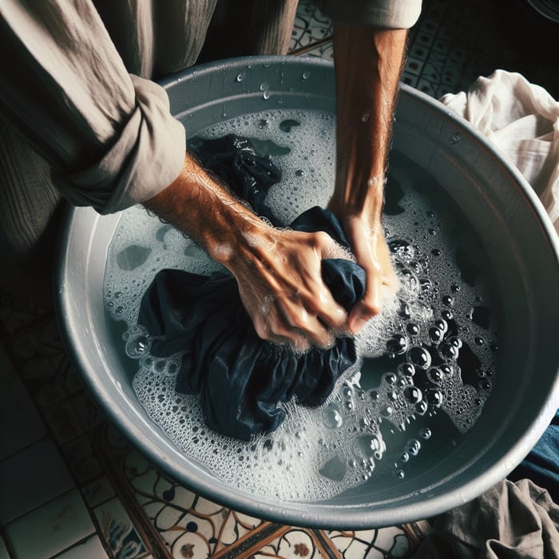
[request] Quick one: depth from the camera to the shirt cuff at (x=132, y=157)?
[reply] 33.1 in
